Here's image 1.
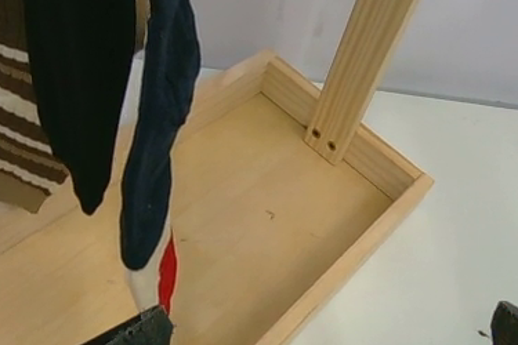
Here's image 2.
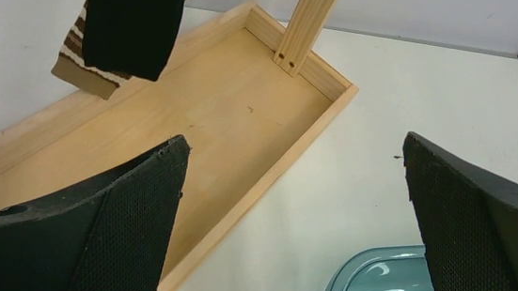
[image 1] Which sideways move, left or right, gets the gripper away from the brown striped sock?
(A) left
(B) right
B
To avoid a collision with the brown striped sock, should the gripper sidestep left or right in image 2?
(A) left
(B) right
B
